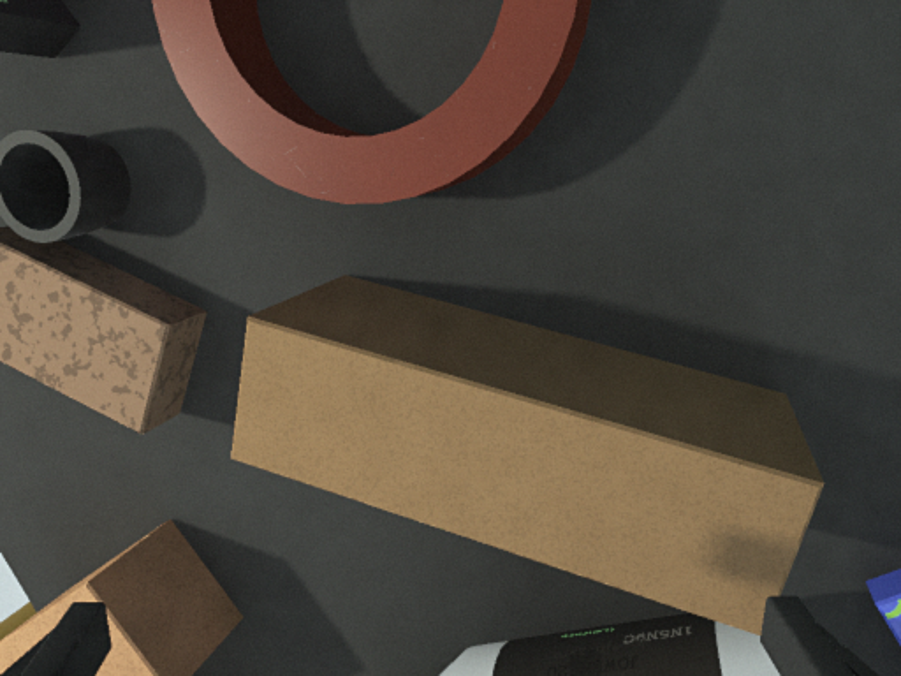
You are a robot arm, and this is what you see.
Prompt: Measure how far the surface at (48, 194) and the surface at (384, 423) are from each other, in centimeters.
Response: 14.4 centimeters

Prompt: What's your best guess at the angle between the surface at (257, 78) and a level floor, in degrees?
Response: 90 deg

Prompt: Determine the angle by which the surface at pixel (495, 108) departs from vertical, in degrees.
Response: 90 deg

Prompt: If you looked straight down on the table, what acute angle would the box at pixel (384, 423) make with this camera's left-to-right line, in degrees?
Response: 12 deg

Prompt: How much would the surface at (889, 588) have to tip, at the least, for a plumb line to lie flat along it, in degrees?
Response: 1 deg

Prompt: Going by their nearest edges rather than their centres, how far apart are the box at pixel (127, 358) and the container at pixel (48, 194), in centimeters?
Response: 0.7 centimeters

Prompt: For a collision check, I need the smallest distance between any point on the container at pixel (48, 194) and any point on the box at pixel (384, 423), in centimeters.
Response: 7.3 centimeters

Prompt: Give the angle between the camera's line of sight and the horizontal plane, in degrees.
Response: 68 deg

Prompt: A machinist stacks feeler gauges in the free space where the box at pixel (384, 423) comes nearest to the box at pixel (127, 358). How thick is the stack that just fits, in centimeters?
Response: 4.3 centimeters

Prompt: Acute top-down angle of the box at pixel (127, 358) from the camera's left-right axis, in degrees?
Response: 21 deg

